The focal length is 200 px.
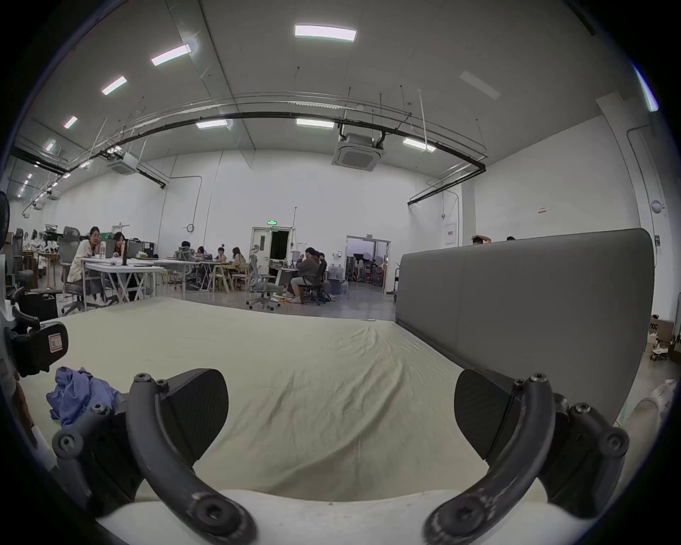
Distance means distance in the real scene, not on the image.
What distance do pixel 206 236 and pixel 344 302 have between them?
5.73m

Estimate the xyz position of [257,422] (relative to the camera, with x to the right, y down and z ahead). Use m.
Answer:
(-0.190, 0.343, 0.354)

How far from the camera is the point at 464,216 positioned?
21.754 ft

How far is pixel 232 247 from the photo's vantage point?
6696 mm

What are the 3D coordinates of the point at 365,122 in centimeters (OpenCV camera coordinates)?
(49.3, -294.8, 324.3)

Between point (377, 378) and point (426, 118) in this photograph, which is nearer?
point (377, 378)

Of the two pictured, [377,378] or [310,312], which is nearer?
[377,378]

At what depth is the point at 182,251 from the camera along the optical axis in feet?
12.42

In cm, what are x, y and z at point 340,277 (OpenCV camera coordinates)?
(-0.4, 15.8, 705.8)

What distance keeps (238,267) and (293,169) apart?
4.34 metres

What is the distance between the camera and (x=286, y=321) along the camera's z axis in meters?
1.26

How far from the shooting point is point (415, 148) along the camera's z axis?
5.99m

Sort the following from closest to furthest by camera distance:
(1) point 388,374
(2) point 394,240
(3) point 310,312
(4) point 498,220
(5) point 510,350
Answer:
(5) point 510,350
(1) point 388,374
(3) point 310,312
(4) point 498,220
(2) point 394,240

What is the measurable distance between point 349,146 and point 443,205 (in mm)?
6161

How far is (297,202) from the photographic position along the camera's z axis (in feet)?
23.12

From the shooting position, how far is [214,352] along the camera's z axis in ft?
2.13

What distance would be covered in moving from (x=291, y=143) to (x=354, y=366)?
789.6 centimetres

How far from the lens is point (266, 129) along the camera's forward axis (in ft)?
17.81

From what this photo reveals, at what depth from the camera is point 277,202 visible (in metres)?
6.91

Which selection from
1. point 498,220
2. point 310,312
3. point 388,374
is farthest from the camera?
point 498,220

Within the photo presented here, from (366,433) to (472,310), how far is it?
24.06 inches

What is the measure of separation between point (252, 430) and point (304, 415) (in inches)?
5.36

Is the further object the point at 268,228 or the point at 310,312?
the point at 268,228
